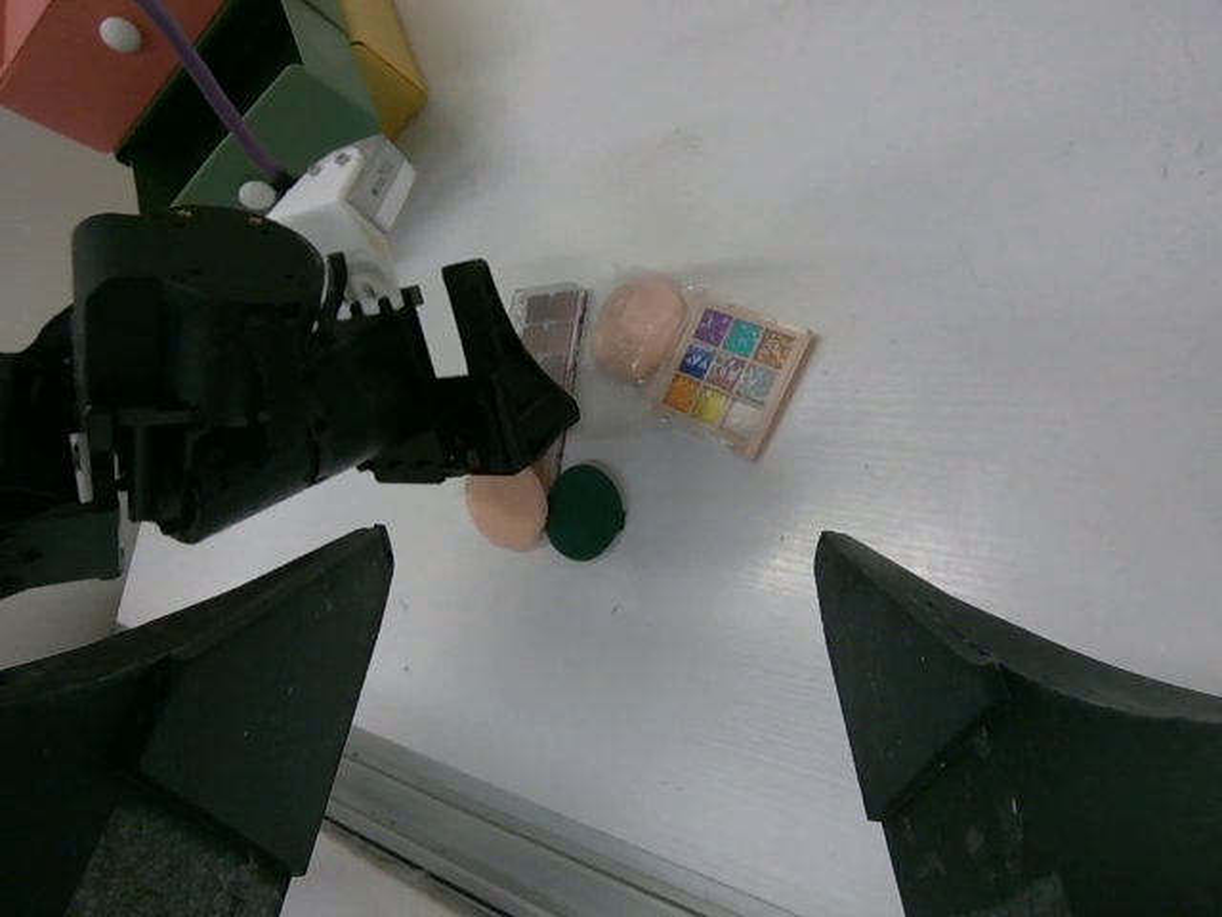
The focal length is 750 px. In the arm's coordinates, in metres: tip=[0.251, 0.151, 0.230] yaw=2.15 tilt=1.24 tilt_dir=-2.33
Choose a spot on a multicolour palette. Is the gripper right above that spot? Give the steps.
Multicolour palette: at (728, 377)
Going straight down, the gripper lands at: (901, 620)
Gap right in the picture ≈ -0.070 m
Gap up in the picture ≈ 0.123 m
Picture right, in the arm's axes = (cos(yaw), sin(yaw)) = (cos(2.15), sin(2.15)) = (-0.547, 0.837)
Picture up, in the arm's axes = (-sin(yaw), cos(yaw)) = (-0.837, -0.547)
Move = gap right × picture right + gap up × picture up = -0.070 × (-0.547, 0.837) + 0.123 × (-0.837, -0.547) = (-0.065, -0.126) m
Goal = tip + move = (0.251, 0.151) + (-0.065, -0.126) = (0.186, 0.025) m
Distance to move = √((-0.065)² + (-0.126)²) = 0.142 m
Lined up (within 0.02 m)? 0.142 ≥ 0.02, so no
